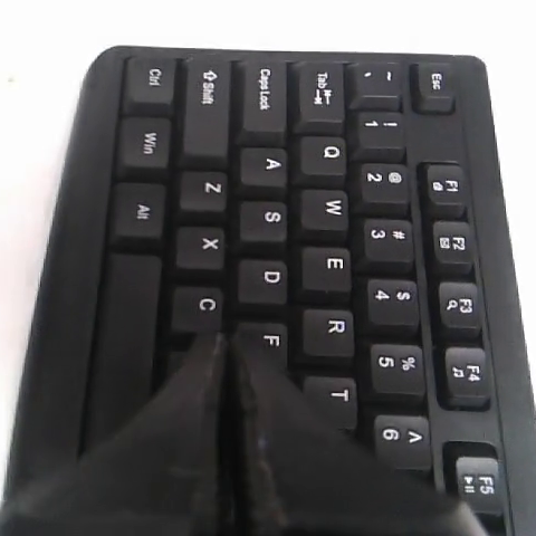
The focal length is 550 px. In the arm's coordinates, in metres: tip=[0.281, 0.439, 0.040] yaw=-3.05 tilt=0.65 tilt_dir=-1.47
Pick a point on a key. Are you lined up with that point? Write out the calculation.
Key: at (206, 116)
Going straight down, the gripper lands at: (224, 402)
Offset right in the image ≈ -0.008 m
Offset up in the image ≈ 0.091 m
Image right, in the arm's axes = (cos(yaw), sin(yaw)) = (cos(-3.05), sin(-3.05)) = (-0.996, -0.091)
Image up, in the arm's axes = (-sin(yaw), cos(yaw)) = (0.091, -0.996)
Move = offset right · image right + offset up · image up = -0.008 · (-0.996, -0.091) + 0.091 · (0.091, -0.996) = (0.016, -0.090) m
New position = tip + move = (0.281, 0.439) + (0.016, -0.090) = (0.297, 0.349) m
Length of the move = √(0.016² + (-0.090)²) = 0.091 m
Lined up (within 0.02 m)? 0.091 ≥ 0.02, so no
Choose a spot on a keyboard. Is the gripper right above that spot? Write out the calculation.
Keyboard: at (303, 201)
Going straight down, the gripper lands at: (224, 402)
Offset right in the image ≈ 0.024 m
Offset up in the image ≈ 0.061 m
Image right, in the arm's axes = (cos(yaw), sin(yaw)) = (cos(-3.05), sin(-3.05)) = (-0.996, -0.091)
Image up, in the arm's axes = (-sin(yaw), cos(yaw)) = (0.091, -0.996)
Move = offset right · image right + offset up · image up = 0.024 · (-0.996, -0.091) + 0.061 · (0.091, -0.996) = (-0.018, -0.063) m
New position = tip + move = (0.281, 0.439) + (-0.018, -0.063) = (0.263, 0.376) m
Length of the move = √((-0.018)² + (-0.063)²) = 0.066 m
Lined up (within 0.02 m)? 0.066 ≥ 0.02, so no
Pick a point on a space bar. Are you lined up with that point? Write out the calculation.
Space bar: at (124, 348)
Going straight down, the gripper lands at: (224, 402)
Offset right in the image ≈ -0.030 m
Offset up in the image ≈ 0.015 m
Image right, in the arm's axes = (cos(yaw), sin(yaw)) = (cos(-3.05), sin(-3.05)) = (-0.996, -0.091)
Image up, in the arm's axes = (-sin(yaw), cos(yaw)) = (0.091, -0.996)
Move = offset right · image right + offset up · image up = -0.030 · (-0.996, -0.091) + 0.015 · (0.091, -0.996) = (0.031, -0.012) m
New position = tip + move = (0.281, 0.439) + (0.031, -0.012) = (0.312, 0.427) m
Length of the move = √(0.031² + (-0.012)²) = 0.033 m
Lined up (within 0.02 m)? 0.033 ≥ 0.02, so no
